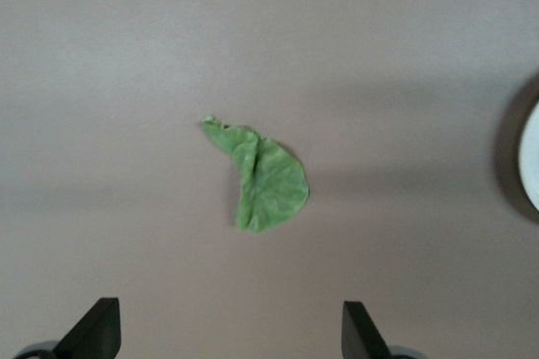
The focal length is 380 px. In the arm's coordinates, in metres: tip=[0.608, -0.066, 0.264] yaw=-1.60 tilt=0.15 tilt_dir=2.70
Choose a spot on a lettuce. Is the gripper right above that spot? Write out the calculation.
Lettuce: pixel (266, 181)
Where the gripper would land: (260, 178)
Offset right in the image ≈ 0.006 m
Offset up in the image ≈ -0.003 m
Image right, in the arm's axes = (cos(yaw), sin(yaw)) = (cos(-1.60), sin(-1.60)) = (-0.029, -1.000)
Image up, in the arm's axes = (-sin(yaw), cos(yaw)) = (1.000, -0.029)
Move = offset right × image right + offset up × image up = 0.006 × (-0.029, -1.000) + (-0.003) × (1.000, -0.029) = (-0.003, -0.006) m
Goal = tip + move = (0.608, -0.066) + (-0.003, -0.006) = (0.605, -0.072) m
Distance to move = √((-0.003)² + (-0.006)²) = 0.007 m
Lined up (within 0.02 m)? 0.007 < 0.02, so yes
